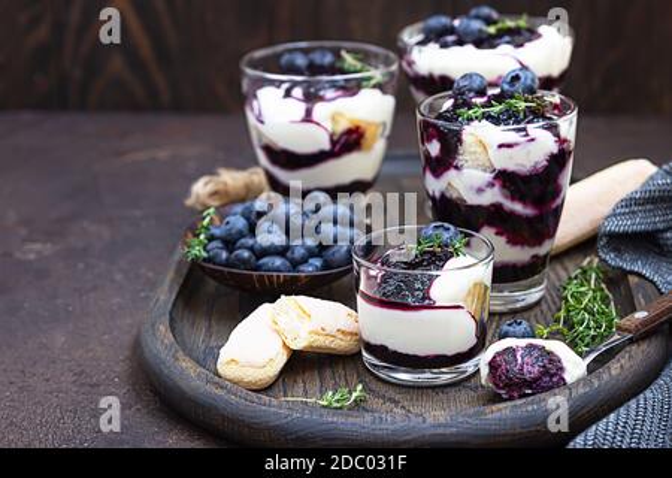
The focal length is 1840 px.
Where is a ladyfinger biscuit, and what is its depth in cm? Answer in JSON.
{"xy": [317, 324], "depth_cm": 86.3}
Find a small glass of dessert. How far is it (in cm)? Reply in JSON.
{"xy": [501, 174], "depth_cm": 88.4}
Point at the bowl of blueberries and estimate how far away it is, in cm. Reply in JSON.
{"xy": [275, 242], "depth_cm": 92.1}
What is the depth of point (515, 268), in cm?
92.1
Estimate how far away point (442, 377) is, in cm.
84.6
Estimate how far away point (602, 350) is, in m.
0.856
